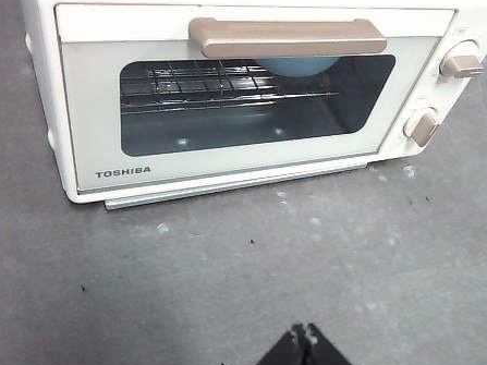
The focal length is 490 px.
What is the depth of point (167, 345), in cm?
37.5
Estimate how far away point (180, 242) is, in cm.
43.0
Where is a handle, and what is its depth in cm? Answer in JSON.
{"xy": [223, 38], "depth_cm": 29.6}
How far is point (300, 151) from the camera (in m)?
0.461
